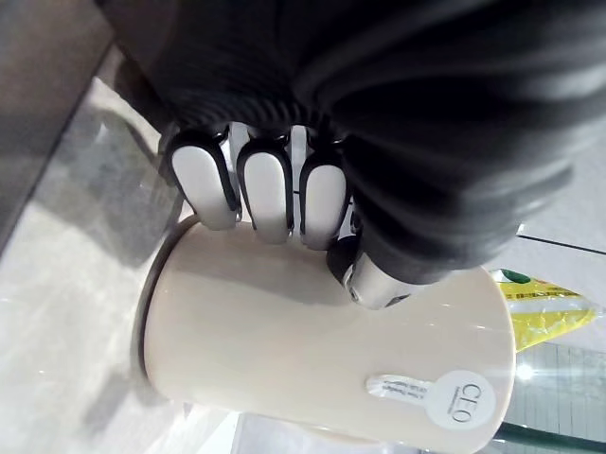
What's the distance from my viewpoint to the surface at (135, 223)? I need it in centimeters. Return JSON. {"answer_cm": 10.9}
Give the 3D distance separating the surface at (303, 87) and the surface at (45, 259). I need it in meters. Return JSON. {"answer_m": 0.083}
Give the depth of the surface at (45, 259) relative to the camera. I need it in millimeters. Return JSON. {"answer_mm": 77}
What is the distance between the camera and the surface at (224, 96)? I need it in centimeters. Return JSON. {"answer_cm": 7.1}
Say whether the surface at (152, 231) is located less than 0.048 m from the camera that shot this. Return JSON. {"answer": false}
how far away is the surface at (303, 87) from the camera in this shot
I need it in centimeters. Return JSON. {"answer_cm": 5.7}
